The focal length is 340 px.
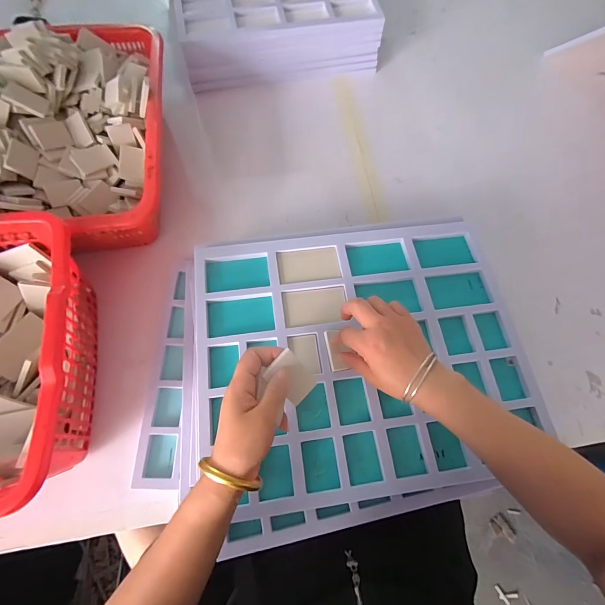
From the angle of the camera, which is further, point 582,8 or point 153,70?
point 582,8

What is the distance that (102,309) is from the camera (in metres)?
0.56

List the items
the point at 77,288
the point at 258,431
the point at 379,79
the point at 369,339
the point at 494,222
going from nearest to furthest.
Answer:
the point at 258,431
the point at 369,339
the point at 77,288
the point at 494,222
the point at 379,79

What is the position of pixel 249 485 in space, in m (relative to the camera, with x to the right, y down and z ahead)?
(-0.048, 0.165, 0.301)

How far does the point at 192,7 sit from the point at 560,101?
0.79m

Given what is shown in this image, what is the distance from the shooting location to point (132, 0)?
2.583 feet

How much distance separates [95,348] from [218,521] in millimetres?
363

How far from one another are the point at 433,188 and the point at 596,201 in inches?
12.58

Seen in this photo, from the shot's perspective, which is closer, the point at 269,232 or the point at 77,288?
the point at 77,288

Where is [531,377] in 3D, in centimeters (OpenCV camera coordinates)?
(29.1, 9.6, 42.7)

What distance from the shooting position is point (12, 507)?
1.046 ft

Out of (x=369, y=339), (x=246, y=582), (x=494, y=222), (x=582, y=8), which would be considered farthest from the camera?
(x=582, y=8)

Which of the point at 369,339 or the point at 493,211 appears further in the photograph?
the point at 493,211

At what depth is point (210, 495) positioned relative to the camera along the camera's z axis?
0.940ft

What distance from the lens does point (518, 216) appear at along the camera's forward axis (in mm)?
693

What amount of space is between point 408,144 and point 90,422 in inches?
31.64

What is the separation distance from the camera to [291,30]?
680mm

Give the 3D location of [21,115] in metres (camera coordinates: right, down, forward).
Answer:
(-0.444, -0.295, 0.530)

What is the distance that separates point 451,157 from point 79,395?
818mm

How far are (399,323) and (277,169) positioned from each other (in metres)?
0.47

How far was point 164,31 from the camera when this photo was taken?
2.705ft

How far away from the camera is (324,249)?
1.644 ft

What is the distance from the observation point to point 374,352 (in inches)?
13.84
